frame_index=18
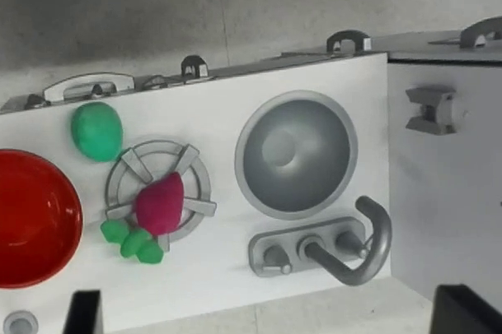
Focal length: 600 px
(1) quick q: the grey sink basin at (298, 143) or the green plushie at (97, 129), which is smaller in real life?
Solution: The green plushie.
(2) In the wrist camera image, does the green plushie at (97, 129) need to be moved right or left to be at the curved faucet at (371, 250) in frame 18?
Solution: Right.
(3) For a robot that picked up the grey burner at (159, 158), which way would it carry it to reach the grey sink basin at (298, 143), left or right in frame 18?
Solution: Right.
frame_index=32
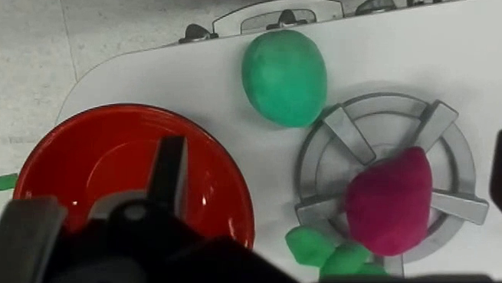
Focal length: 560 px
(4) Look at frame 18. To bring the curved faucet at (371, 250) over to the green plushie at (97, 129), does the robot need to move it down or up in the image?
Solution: Up.
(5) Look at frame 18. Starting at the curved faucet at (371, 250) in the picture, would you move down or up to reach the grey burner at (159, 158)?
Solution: Up.
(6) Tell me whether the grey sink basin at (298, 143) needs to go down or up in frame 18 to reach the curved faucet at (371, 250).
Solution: Down.
